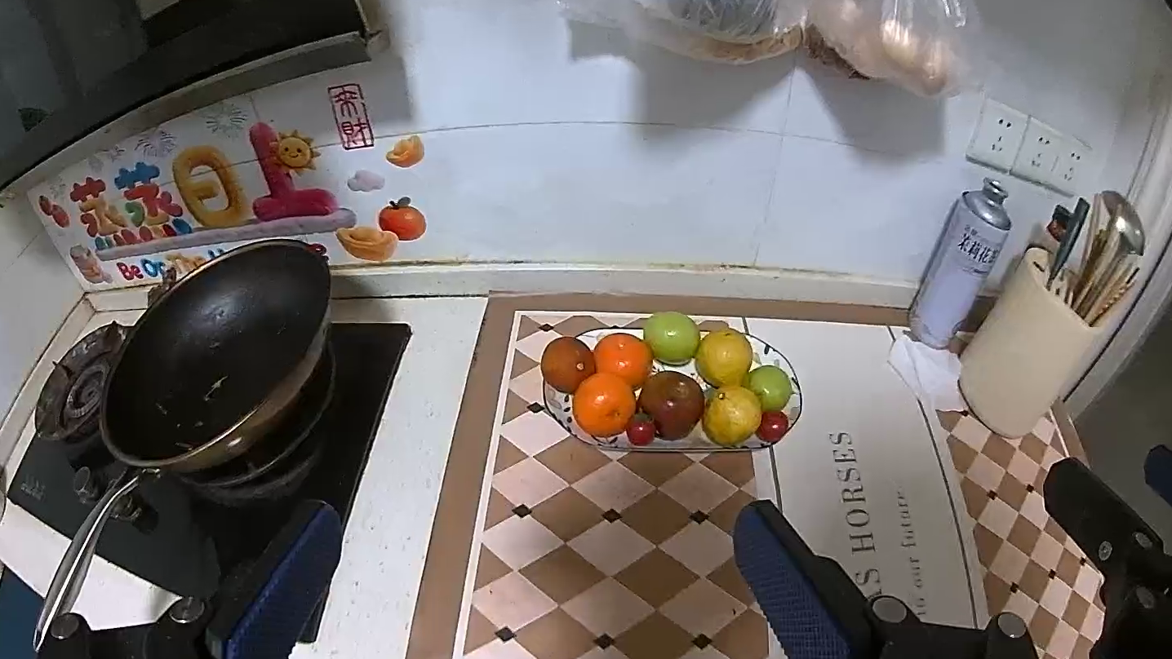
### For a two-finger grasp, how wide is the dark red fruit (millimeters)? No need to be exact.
The dark red fruit is approximately 63 millimetres in width.

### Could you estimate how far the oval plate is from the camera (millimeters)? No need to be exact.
From the viewpoint of this photo, the oval plate is 495 millimetres away.

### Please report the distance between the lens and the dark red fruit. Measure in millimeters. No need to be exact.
Along the camera's viewing axis, the dark red fruit is 455 millimetres out.

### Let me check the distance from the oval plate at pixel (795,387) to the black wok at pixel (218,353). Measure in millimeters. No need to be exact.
From the oval plate to the black wok it is 677 millimetres.

